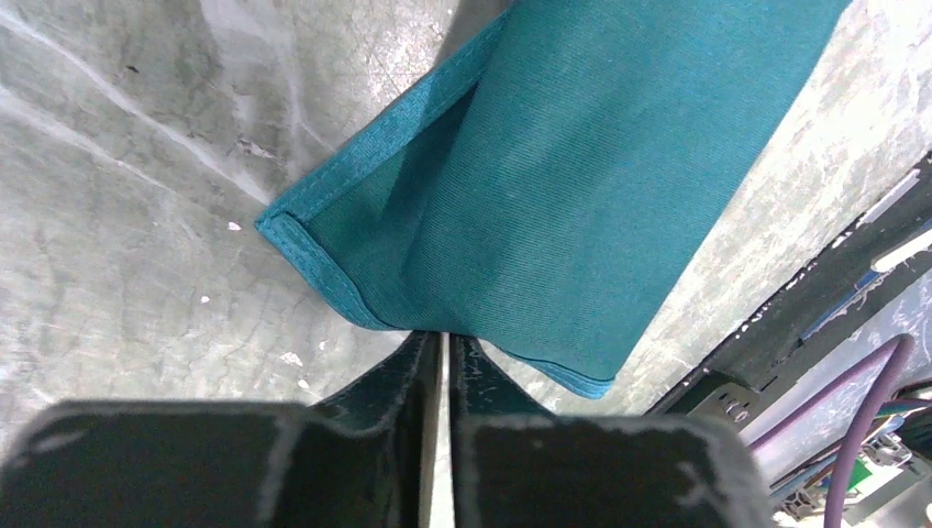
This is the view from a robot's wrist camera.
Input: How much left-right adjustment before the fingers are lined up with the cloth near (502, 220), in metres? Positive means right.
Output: 0.015
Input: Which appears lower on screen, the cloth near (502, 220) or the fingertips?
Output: the fingertips
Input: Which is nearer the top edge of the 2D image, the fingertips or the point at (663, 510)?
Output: the fingertips
